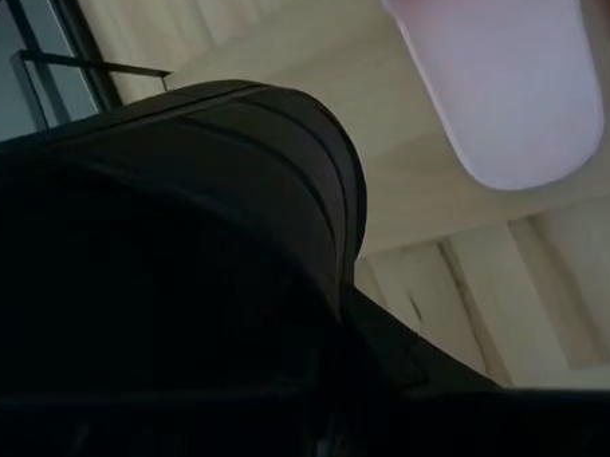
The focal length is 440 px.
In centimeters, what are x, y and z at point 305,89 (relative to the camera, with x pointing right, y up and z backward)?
(0.0, 10.2, -31.8)

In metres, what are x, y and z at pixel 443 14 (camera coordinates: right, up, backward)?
(0.075, 0.118, -0.240)

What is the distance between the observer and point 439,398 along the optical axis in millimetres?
51

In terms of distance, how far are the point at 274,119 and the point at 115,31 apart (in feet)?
1.299

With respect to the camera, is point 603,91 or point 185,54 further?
point 185,54

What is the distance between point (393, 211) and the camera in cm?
30.8

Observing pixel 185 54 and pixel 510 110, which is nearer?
pixel 510 110

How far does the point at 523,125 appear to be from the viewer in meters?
0.237

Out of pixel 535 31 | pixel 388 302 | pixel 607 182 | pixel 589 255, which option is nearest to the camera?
pixel 535 31

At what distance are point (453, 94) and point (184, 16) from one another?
278 mm

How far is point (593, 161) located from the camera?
256 millimetres

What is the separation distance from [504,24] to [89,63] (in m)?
0.411

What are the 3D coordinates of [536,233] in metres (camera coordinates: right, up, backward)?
(0.166, -0.004, -0.318)

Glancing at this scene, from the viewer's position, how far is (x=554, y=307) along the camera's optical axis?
32.2 centimetres

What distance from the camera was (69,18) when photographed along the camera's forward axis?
45.3 centimetres

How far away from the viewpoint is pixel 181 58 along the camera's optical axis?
0.411 metres

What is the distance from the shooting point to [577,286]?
1.029ft

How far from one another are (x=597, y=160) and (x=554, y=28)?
82 millimetres

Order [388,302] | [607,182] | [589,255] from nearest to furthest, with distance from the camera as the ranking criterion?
[607,182] → [589,255] → [388,302]

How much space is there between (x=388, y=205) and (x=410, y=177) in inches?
0.99

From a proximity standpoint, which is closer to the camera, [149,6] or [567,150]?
[567,150]

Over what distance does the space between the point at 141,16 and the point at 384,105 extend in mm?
280

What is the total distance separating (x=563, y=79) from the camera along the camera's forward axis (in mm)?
225
